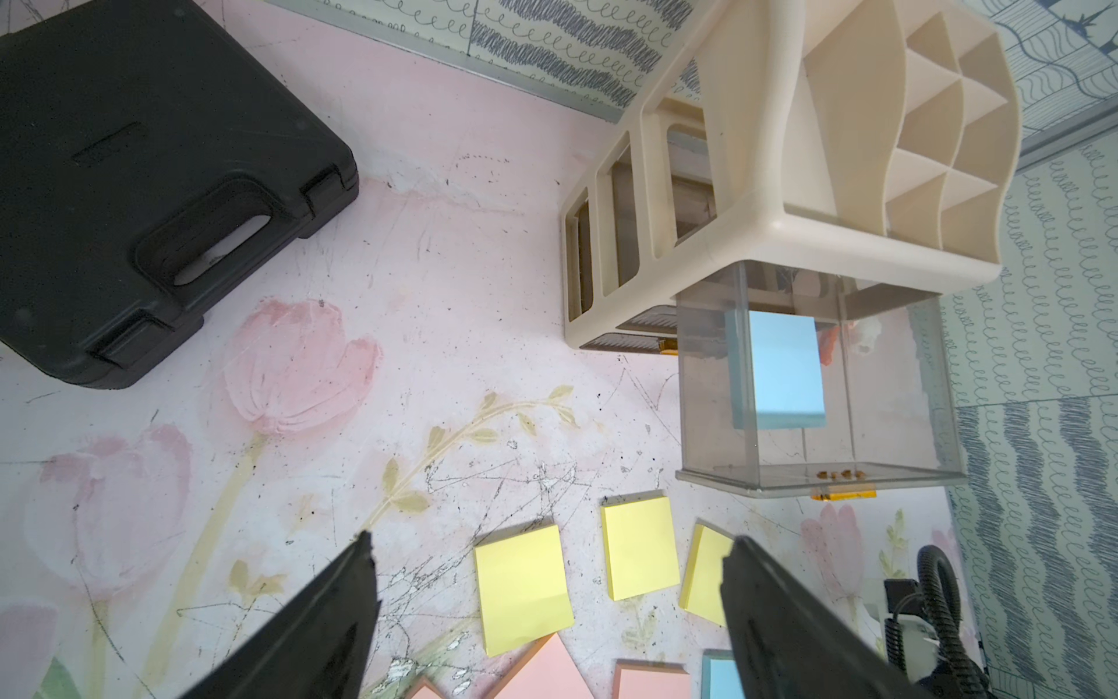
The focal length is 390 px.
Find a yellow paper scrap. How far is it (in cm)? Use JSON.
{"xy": [700, 598], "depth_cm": 39.3}
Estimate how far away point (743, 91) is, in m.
0.207
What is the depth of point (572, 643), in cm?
35.1
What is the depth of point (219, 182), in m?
0.277
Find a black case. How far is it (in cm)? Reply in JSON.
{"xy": [157, 139], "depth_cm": 26.6}
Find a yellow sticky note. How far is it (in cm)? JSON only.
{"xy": [522, 576], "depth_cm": 33.9}
